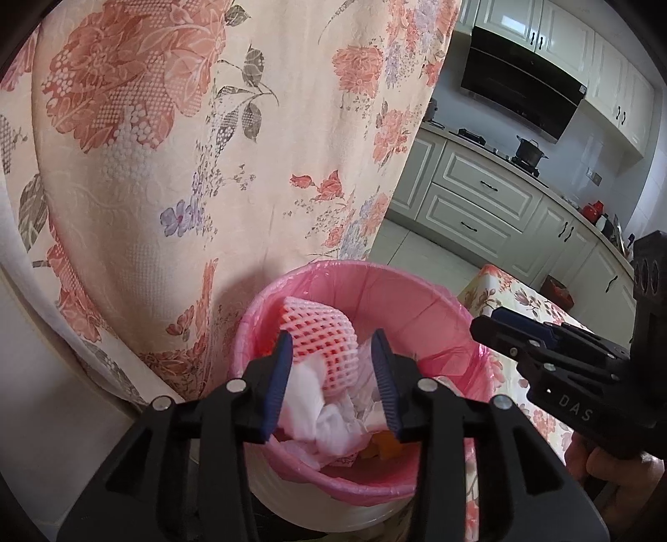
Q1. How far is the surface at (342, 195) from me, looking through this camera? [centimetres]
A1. 33.6 centimetres

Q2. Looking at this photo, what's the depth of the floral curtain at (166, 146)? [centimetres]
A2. 8.7 centimetres

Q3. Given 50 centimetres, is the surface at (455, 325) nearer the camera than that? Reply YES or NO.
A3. YES

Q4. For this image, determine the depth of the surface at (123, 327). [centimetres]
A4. 12.3 centimetres

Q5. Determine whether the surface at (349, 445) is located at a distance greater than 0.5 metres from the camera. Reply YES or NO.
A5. NO

